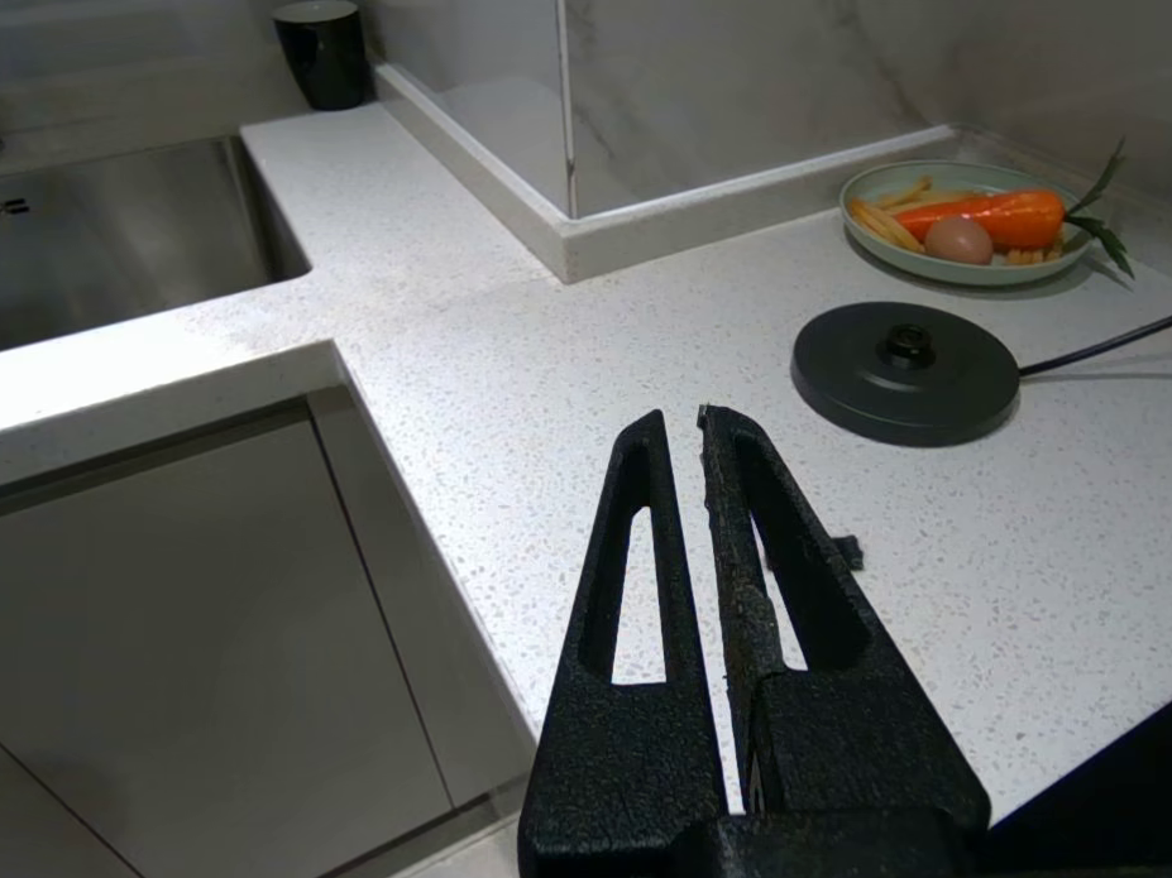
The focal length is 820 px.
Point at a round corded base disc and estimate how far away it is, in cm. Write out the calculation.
Pixel: (902, 370)
Endpoints: (793, 360), (1018, 388)
Span in pixels = √((1018 − 793)² + (388 − 360)²) = 227 px
Real span ≈ 13.5 cm
Depth = focal length × real span / span in pixels = 820 × 13.5 / 227 = 48.8 cm
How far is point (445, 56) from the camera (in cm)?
72.8
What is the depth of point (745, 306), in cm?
59.3
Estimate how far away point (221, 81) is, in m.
0.931
